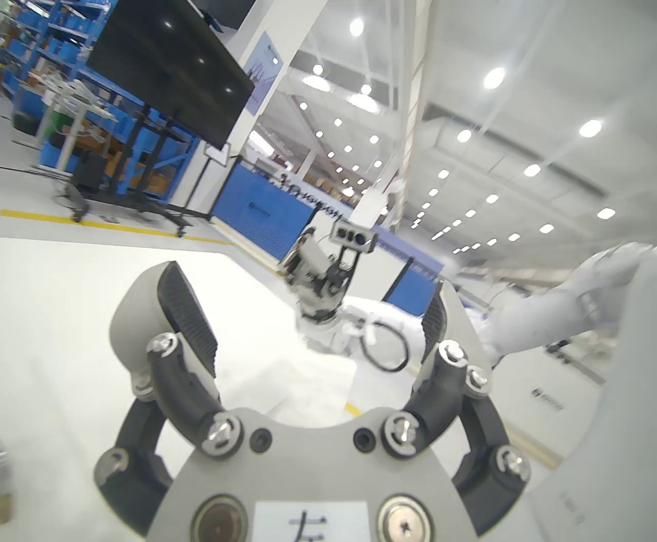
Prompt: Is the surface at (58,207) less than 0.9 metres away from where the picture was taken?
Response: No

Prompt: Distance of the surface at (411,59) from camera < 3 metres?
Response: No

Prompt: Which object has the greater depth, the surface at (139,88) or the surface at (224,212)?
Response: The surface at (224,212)

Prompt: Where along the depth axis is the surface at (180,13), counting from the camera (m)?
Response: 1.71 metres

